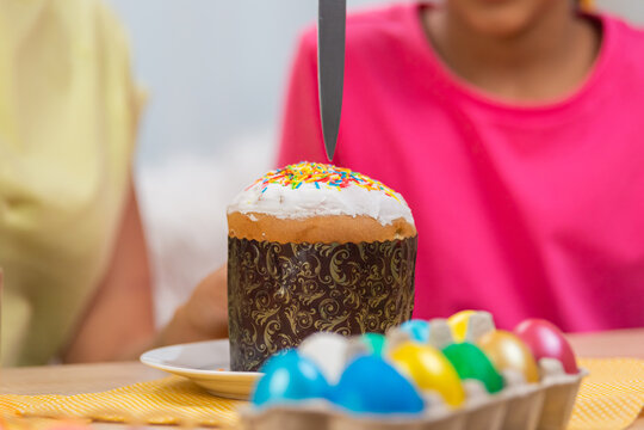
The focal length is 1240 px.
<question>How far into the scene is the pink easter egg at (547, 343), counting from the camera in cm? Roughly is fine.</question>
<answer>72 cm.</answer>
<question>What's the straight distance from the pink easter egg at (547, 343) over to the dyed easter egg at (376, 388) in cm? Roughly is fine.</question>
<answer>15 cm.</answer>
